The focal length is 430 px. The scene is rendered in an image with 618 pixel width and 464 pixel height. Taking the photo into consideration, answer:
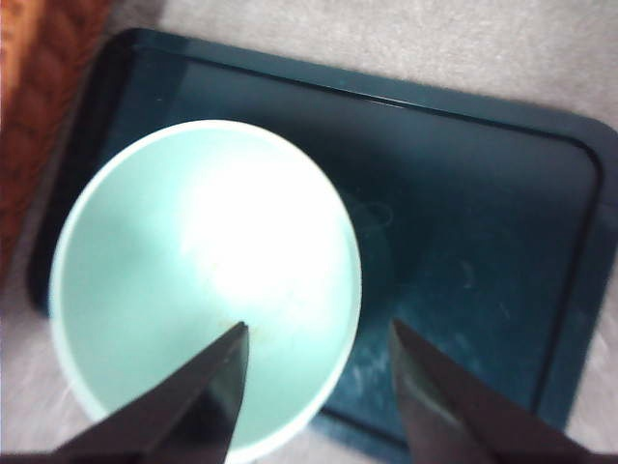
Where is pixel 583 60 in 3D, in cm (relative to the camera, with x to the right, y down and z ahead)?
(11.5, -7.3, 18.7)

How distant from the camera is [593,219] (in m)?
0.177

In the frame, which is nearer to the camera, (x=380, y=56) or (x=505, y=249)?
(x=505, y=249)

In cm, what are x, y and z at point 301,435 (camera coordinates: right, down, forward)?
(-0.7, 9.4, 20.2)

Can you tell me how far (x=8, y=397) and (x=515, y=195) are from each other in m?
0.284

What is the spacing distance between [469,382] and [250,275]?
13.9 cm

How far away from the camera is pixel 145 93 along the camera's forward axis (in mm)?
236

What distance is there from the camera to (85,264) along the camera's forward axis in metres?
0.175

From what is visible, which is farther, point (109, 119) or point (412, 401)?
point (109, 119)

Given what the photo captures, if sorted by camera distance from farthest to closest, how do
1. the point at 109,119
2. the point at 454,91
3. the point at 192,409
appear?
the point at 109,119 > the point at 454,91 > the point at 192,409

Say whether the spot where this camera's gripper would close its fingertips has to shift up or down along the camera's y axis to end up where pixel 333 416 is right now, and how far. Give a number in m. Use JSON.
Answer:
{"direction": "down", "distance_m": 0.053}

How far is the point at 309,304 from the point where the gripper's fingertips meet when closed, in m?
0.076

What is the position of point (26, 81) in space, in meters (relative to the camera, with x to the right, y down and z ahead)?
(-0.134, -0.069, 0.201)

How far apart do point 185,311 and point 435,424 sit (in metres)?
0.147

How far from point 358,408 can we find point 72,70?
22.5 cm

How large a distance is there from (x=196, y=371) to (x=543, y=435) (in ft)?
0.215

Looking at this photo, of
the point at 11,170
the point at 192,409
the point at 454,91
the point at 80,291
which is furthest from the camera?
the point at 11,170

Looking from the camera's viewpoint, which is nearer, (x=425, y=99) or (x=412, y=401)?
(x=412, y=401)

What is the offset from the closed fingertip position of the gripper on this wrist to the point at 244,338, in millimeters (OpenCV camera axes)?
(-20, -1, -7)

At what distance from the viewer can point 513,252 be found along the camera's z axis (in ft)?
0.606

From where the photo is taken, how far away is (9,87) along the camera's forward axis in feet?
0.620

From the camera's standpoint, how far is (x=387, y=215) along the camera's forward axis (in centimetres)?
19.9

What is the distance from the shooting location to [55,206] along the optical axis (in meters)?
0.242

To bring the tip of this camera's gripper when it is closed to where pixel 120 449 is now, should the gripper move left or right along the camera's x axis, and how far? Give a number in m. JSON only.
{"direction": "left", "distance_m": 0.031}

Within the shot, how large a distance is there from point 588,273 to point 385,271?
0.265 feet

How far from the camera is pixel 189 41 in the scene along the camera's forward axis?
229 millimetres

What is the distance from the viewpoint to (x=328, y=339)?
0.555 ft
